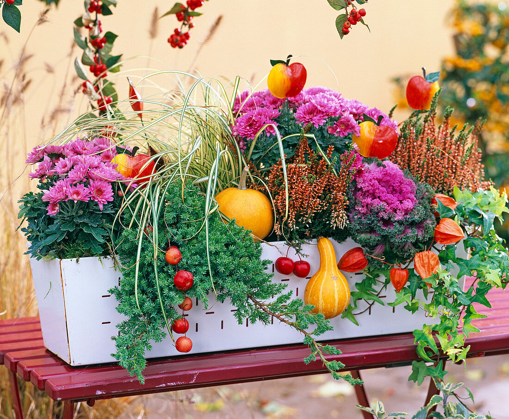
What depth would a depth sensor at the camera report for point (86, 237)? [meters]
1.37 m
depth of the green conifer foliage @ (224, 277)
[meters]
1.38 m
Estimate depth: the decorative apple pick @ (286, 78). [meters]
1.48 m
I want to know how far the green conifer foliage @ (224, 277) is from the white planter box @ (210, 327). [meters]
0.13 m
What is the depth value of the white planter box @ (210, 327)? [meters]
1.46 m
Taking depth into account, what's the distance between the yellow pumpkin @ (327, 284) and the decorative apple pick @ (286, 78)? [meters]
0.40 m
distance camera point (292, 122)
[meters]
1.56 m
